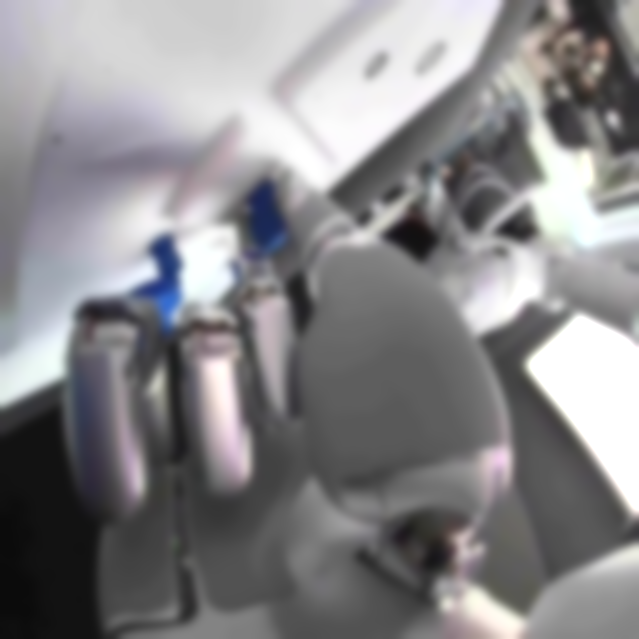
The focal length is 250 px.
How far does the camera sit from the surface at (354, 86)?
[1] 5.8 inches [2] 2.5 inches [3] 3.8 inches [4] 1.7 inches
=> [3] 3.8 inches
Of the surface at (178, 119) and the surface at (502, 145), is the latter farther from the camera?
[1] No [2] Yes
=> [2] Yes
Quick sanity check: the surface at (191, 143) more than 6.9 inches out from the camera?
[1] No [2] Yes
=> [1] No
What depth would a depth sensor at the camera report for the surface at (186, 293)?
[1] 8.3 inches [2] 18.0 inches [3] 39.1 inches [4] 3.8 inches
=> [1] 8.3 inches
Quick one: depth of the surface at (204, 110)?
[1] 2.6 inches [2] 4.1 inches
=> [1] 2.6 inches
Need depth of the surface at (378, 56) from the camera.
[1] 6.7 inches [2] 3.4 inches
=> [2] 3.4 inches
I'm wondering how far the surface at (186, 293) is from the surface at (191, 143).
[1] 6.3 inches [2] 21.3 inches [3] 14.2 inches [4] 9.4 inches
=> [1] 6.3 inches
